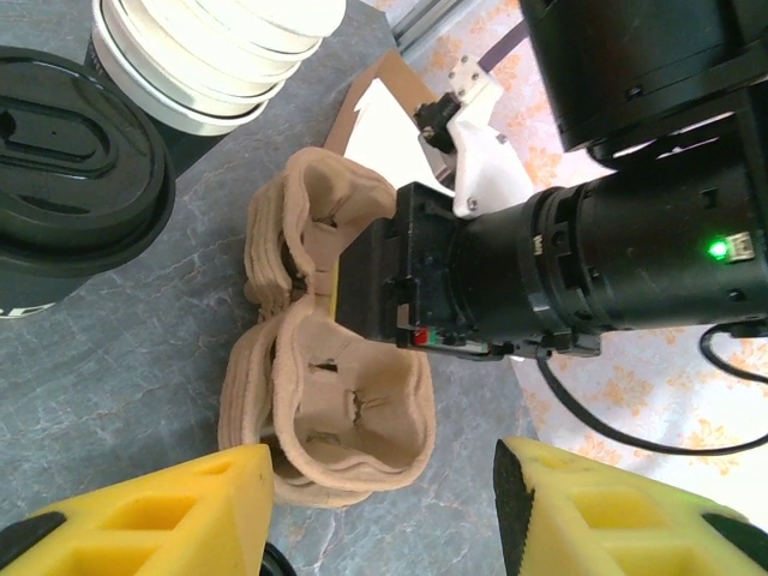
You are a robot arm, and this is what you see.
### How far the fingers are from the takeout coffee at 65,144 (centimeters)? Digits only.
15.6

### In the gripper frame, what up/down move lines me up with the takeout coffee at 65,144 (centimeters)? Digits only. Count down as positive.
-4.6

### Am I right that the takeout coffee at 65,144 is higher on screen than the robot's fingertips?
yes

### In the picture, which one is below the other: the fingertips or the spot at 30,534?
the spot at 30,534

